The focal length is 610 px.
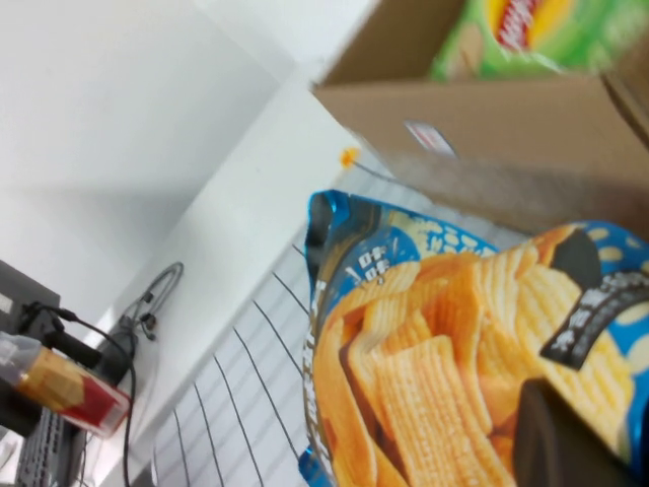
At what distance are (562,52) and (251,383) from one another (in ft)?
1.358

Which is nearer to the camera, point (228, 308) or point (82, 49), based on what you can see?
point (228, 308)

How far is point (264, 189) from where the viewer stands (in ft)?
3.258

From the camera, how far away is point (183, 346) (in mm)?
854

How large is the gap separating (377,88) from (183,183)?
1.148 meters

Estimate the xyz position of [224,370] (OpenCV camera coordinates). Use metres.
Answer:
(-0.110, 0.127, 0.690)

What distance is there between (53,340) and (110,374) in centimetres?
12.0

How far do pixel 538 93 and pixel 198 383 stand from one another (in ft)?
1.888

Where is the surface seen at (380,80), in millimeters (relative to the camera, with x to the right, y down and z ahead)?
(46, -140, 488)

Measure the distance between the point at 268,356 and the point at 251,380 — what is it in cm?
2.9

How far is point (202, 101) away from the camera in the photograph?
55.63 inches

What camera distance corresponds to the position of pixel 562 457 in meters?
0.087

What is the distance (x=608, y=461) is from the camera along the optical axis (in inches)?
3.40

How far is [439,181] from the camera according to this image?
0.461 m

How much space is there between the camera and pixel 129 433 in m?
0.811

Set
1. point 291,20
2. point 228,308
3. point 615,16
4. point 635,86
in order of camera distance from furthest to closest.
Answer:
point 291,20 > point 228,308 > point 615,16 > point 635,86

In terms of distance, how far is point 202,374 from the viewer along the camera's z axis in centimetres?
72.9

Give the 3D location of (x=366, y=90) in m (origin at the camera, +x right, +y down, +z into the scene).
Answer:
(0.028, -0.105, 0.390)

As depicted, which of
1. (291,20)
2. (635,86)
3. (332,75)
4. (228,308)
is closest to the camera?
(635,86)

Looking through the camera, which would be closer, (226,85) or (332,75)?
(332,75)

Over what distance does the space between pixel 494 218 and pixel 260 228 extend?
492mm

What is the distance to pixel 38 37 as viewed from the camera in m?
1.259

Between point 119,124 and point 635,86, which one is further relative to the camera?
point 119,124
